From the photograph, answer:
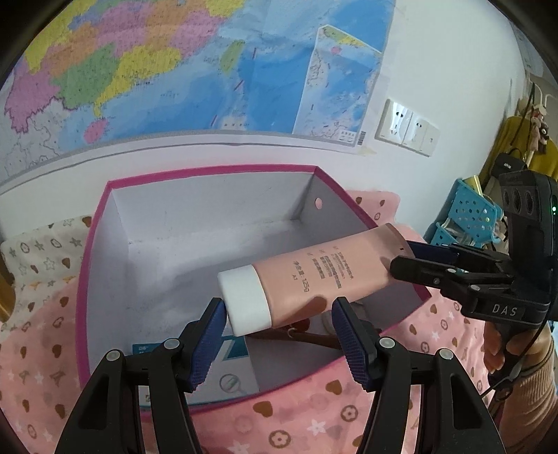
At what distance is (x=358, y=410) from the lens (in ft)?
0.562

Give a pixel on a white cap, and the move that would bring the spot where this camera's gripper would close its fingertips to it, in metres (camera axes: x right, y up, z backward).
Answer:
(244, 300), offset (-0.019, 0.004, 0.016)

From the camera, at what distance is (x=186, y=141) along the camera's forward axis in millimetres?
233

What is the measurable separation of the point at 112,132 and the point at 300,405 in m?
0.374

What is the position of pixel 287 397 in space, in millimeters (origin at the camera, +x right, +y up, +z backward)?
(7, -152, -177)

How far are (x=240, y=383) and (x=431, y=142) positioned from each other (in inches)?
24.55

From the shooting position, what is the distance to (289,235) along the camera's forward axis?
1.117ft

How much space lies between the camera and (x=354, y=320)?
8.9 centimetres

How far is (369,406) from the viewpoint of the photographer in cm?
17.5

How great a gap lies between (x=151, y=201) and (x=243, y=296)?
200mm

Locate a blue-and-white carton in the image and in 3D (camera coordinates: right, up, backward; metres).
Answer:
[230, 370], at (-0.045, -0.115, -0.170)

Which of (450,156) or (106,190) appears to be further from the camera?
(450,156)

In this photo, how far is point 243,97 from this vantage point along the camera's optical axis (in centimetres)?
22.1

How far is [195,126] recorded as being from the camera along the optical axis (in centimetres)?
22.4

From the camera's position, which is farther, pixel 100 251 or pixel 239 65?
pixel 239 65

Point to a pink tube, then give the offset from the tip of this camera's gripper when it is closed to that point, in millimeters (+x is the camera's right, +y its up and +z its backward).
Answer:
(314, 276), offset (22, 15, -2)

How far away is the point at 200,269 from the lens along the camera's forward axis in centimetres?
26.2

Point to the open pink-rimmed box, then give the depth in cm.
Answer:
(209, 173), 24.3 cm

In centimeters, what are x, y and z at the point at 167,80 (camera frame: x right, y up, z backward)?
(-12.9, 18.9, -16.6)

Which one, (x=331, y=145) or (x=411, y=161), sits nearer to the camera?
(x=331, y=145)

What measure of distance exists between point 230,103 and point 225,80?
33mm
